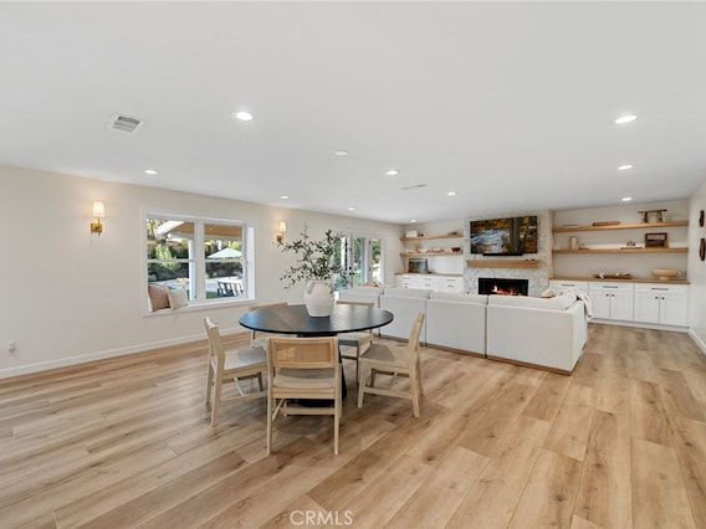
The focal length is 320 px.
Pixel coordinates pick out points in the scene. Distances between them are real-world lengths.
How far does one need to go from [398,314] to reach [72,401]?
13.3ft

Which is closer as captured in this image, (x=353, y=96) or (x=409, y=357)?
(x=353, y=96)

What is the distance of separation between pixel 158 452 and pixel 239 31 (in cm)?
264

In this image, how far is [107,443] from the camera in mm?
2228

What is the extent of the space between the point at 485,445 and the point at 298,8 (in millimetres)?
2863

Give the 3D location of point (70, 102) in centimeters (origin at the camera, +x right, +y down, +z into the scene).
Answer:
(-194, -111, 207)

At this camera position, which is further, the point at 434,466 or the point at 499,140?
the point at 499,140

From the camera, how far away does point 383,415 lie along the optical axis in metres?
2.74

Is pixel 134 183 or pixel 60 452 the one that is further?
pixel 134 183

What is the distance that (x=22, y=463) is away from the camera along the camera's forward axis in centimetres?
200

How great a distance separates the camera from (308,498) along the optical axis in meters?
1.77

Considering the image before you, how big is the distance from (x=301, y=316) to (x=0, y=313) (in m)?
3.46

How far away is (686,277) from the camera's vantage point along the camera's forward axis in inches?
242

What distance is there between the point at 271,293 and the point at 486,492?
16.6 feet

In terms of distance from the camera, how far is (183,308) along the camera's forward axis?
4893 millimetres

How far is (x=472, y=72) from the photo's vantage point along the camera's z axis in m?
1.87

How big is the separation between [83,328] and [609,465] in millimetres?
5497

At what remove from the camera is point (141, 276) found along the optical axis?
14.6ft

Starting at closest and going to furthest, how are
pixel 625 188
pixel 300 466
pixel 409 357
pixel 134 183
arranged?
pixel 300 466 < pixel 409 357 < pixel 134 183 < pixel 625 188

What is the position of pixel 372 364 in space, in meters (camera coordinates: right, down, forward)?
(0.16, 0.88, 2.79)

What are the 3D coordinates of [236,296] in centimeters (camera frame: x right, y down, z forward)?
(-221, 60, 588)

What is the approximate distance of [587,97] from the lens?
218 cm

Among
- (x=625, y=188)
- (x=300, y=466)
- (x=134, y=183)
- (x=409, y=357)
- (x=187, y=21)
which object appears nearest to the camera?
(x=187, y=21)
